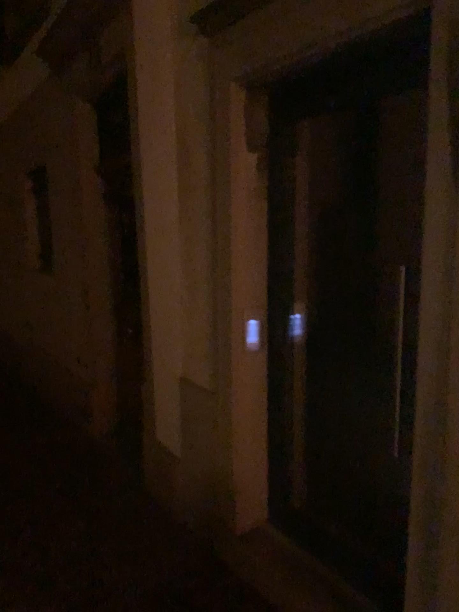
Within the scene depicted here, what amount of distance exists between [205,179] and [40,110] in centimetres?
276

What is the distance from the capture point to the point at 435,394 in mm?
1367

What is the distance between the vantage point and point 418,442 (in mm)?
1418

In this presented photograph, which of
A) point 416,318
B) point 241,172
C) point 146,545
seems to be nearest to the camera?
point 416,318

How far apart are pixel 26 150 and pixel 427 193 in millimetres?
4226

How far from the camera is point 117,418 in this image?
3984 mm

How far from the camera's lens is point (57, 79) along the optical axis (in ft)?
12.5

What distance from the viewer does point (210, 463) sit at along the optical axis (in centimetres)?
247

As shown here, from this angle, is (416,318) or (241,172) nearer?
(416,318)

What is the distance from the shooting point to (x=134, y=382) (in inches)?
150

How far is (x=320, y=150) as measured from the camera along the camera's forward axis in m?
1.94

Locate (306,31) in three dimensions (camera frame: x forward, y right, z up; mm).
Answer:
(1670, 251, 869)

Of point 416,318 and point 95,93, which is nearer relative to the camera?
point 416,318

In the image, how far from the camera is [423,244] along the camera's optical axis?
1357 millimetres

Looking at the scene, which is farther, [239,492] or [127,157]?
[127,157]

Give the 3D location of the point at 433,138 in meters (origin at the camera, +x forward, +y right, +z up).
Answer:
(1.31, 0.52, 0.41)

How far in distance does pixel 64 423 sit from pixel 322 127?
3.53 m

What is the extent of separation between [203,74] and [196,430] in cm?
166

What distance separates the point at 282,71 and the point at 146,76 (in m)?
1.08

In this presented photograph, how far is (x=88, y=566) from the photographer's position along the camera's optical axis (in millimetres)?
2428

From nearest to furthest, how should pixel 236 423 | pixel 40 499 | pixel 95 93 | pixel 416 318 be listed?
pixel 416 318 → pixel 236 423 → pixel 40 499 → pixel 95 93

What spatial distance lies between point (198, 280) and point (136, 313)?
143cm

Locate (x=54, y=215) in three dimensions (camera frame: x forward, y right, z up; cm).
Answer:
(442, -149, 72)
